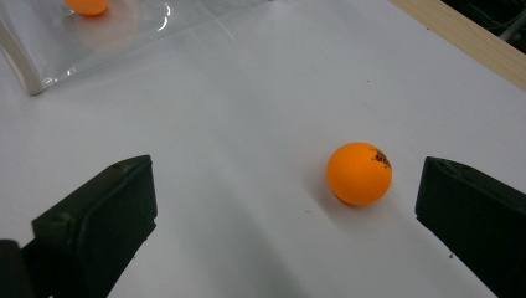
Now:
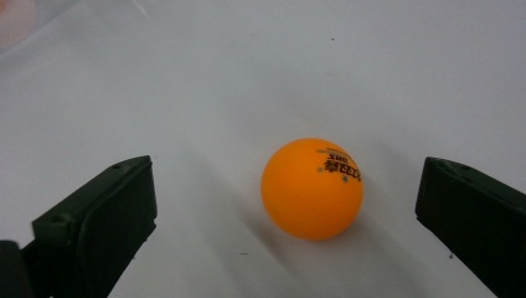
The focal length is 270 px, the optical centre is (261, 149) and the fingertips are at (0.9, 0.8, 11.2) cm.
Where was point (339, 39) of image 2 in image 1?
[372, 81]
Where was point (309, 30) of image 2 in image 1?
[352, 72]
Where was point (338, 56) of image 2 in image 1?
[371, 93]
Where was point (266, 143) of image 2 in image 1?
[323, 143]
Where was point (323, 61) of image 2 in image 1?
[361, 95]
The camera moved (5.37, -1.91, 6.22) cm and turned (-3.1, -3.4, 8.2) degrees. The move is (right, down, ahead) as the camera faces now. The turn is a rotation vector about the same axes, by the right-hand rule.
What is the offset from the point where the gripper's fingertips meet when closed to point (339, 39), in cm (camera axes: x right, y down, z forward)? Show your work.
Same point in image 1: (372, 81)
Lens distortion: small
With the camera's turn undone = (372, 81) rotated by (3.1, 3.4, -8.2) degrees = (381, 46)
Shift in x = 381 - 339 = 42 px
Pixels from centre = 381 - 261 = 120 px
Depth = (focal length × move right - pixels from centre × move ahead) / shift = (270 × 5.37 - 120 × 6.22) / 42 = (1449.9 - 746.4) / 42 = 703.5 / 42 = 16.8 cm
Right of the camera = (x - centre x) × depth / focal length = (339 - 261) × 16.8 / 270 = 4.9 cm
Down from the camera = (y - centre y) × depth / focal length = (39 - 149) × 16.8 / 270 = -6.8 cm
From the fingertips = (right, down, depth) - fingertips = (4.9, -6.8, 16.8) - (0.9, 0.8, 11.2) = (4.0, -7.6, 5.6) cm
Would closing now pinch that exact spot? no
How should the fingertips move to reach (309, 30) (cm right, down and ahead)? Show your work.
Same point in image 1: (352, 72)
Lens distortion: small
With the camera's turn undone = (352, 72) rotated by (3.1, 3.4, -8.2) degrees = (358, 40)
Shift in x = 358 - 309 = 49 px
Pixels from centre = 358 - 261 = 97 px
Depth = (focal length × move right - pixels from centre × move ahead) / shift = (270 × 5.37 - 97 × 6.22) / 49 = (1449.9 - 603.34) / 49 = 846.56 / 49 = 17.3 cm
Right of the camera = (x - centre x) × depth / focal length = (309 - 261) × 17.3 / 270 = 3.1 cm
Down from the camera = (y - centre y) × depth / focal length = (30 - 149) × 17.3 / 270 = -7.6 cm
From the fingertips = (right, down, depth) - fingertips = (3.1, -7.6, 17.3) - (0.9, 0.8, 11.2) = (2.2, -8.4, 6.1) cm
Would closing now pinch that exact spot? no
